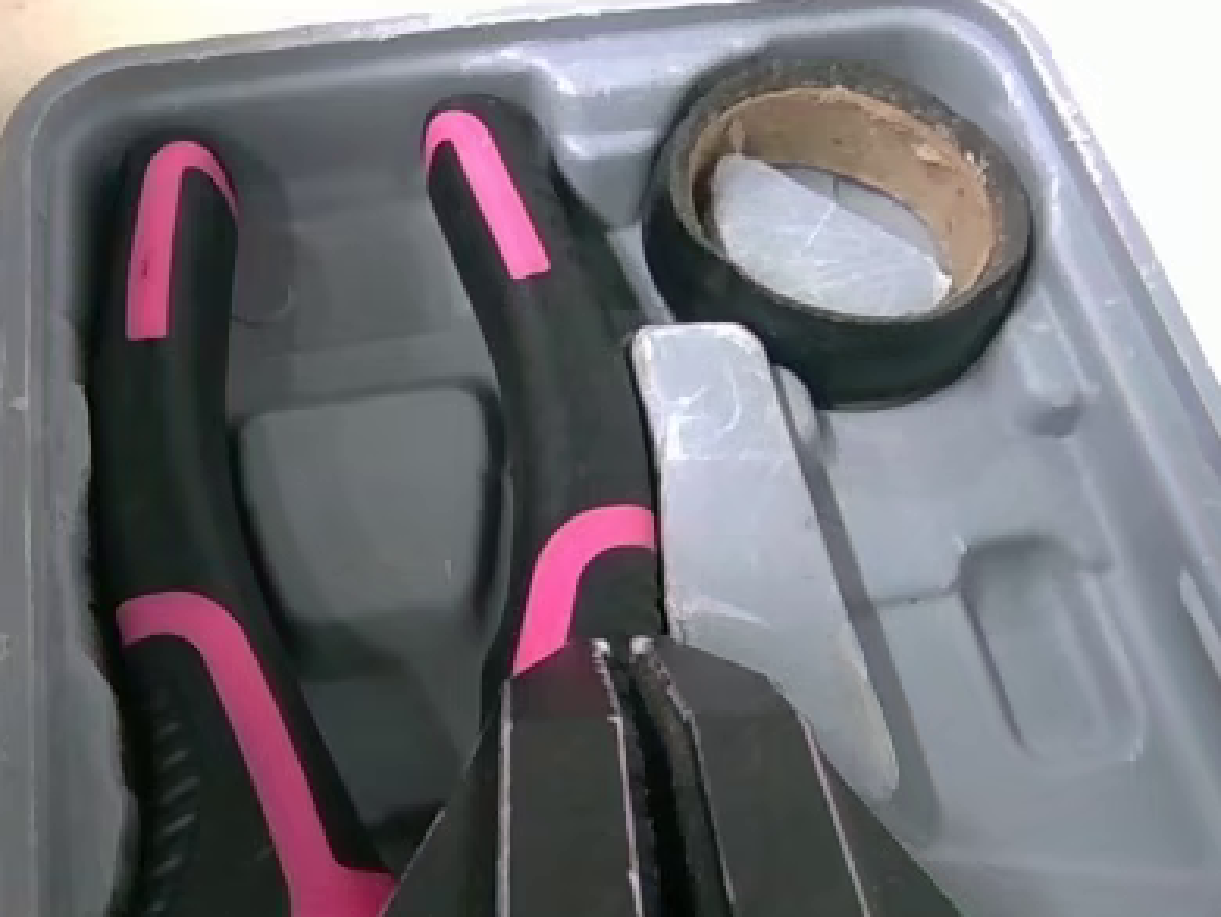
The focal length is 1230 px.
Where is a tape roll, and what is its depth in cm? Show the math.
Location: (853, 123)
Edge pixels: (675, 129), (996, 324)
Size in pixels = sqrt((996 - 675)^2 + (324 - 129)^2) = 376 px
Physical size: about 4.0 cm
Depth = focal length * physical size / size in pixels = 1230 * 4.0 / 376 = 13.1 cm
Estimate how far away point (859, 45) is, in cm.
14.2
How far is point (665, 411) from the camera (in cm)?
11.9
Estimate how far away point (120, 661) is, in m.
0.104
